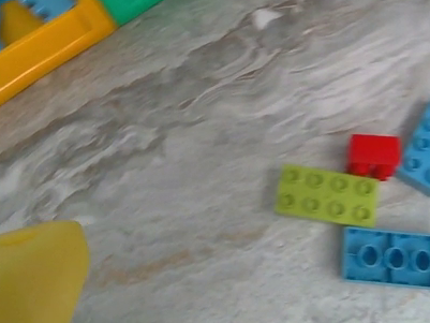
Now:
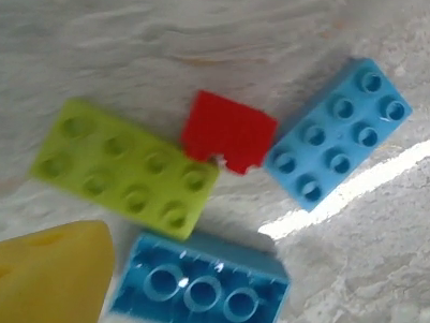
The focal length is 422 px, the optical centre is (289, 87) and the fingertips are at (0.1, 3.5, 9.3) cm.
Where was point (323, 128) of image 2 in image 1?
[426, 137]
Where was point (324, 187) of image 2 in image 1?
out of view
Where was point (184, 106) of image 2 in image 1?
[340, 158]
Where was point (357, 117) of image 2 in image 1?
out of view
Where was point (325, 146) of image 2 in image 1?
out of view
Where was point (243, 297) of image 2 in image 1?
[424, 254]
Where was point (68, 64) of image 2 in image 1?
[272, 154]
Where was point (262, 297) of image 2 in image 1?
out of view
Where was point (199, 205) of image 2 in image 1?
[373, 203]
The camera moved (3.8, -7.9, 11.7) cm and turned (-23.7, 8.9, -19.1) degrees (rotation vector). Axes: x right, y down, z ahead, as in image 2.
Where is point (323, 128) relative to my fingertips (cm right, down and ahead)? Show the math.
Same point in image 1: (426, 137)
Lens distortion: small
With the camera's turn undone = (426, 137) rotated by (23.7, -8.9, 19.1) degrees = (364, -6)
Parallax in y = -6 − 128 = -134 px
Pixels from centre = -6 − 87 = -93 px
Depth = (focal length × move down − pixels from centre × move ahead) ÷ parallax = (422 × (-7.9) − (-93) × 11.7) ÷ (-134) = (-3333.8 − (-1088.1)) ÷ (-134) = -2245.7 ÷ (-134) = 16.8 cm
Right of the camera = (x − centre x) × depth ÷ focal length = (323 − 289) × 16.8 ÷ 422 = 1.4 cm
Down from the camera = (y − centre y) × depth ÷ focal length = (128 − 87) × 16.8 ÷ 422 = 1.6 cm
From the fingertips = (right, down, depth) − fingertips = (1.4, 1.6, 16.8) − (0.1, 3.5, 9.3) = (1.3, -1.9, 7.5) cm
Between the fingers? no
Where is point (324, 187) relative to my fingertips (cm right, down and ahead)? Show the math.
Same point in image 1: out of view, so can't triangulate
Depth ≈ 17.3 cm
Right of the camera = (x − centre x) × depth ÷ focal length = (324 − 289) × 17.3 ÷ 422 = 1.4 cm
Down from the camera = (y − centre y) × depth ÷ focal length = (187 − 87) × 17.3 ÷ 422 = 4.1 cm
From the fingertips = (right, down, depth) − fingertips = (1.4, 4.1, 17.3) − (0.1, 3.5, 9.3) = (1.3, 0.6, 8.0) cm
Between the fingers? no
